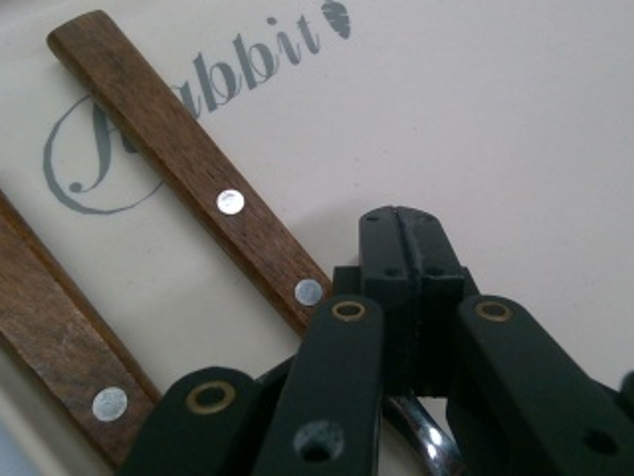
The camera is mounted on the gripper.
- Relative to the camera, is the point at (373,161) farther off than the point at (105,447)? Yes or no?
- Yes
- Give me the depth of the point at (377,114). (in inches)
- Approx. 5.1 inches
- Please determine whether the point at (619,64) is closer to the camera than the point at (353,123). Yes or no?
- No
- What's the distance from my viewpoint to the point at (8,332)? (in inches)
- Approx. 3.3 inches
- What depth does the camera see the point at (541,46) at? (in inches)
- Approx. 6.0 inches
